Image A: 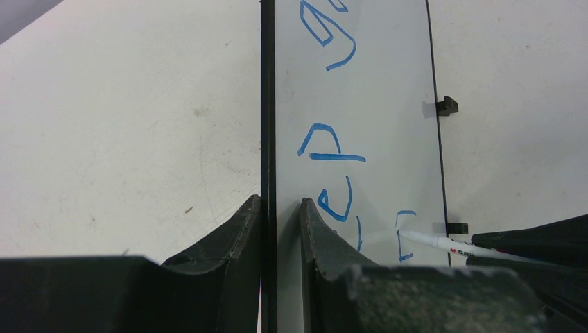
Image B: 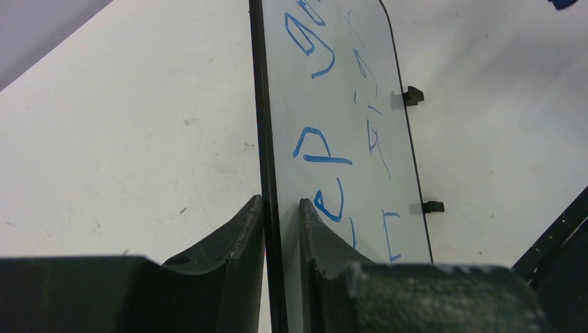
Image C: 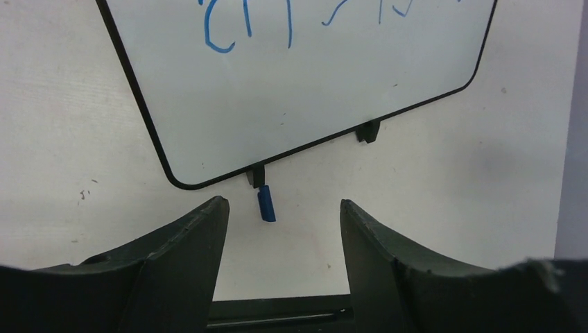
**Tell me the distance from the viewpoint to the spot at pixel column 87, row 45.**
around 27.5 centimeters

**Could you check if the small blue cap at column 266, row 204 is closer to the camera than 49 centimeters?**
yep

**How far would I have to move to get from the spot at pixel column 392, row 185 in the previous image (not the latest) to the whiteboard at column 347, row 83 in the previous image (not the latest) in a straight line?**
around 11.2 centimeters

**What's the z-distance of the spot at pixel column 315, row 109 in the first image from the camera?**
around 16.8 centimeters

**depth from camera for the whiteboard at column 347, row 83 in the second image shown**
around 24.2 centimeters

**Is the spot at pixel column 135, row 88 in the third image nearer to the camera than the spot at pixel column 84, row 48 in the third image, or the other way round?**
the spot at pixel column 135, row 88 in the third image

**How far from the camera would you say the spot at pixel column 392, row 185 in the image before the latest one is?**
around 29.2 centimeters

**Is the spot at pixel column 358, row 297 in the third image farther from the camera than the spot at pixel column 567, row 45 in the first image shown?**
nope

